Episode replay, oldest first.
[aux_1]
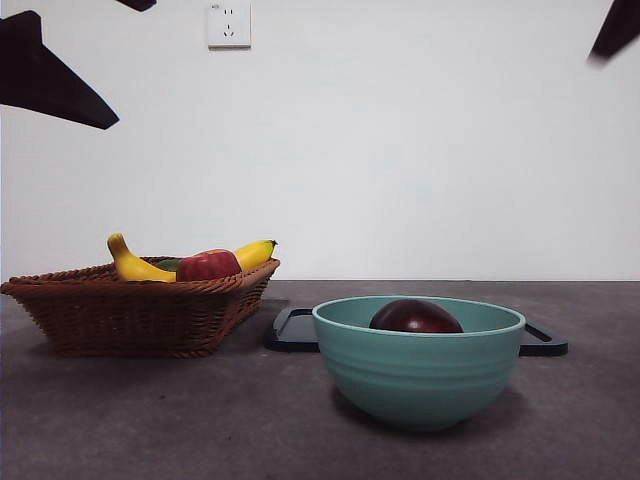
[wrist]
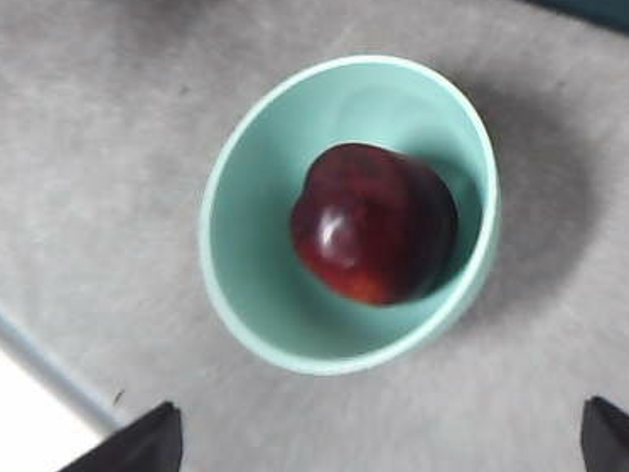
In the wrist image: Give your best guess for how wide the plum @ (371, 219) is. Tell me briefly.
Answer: To fit around the plum @ (371, 219), the fingers should spread 2.5 inches.
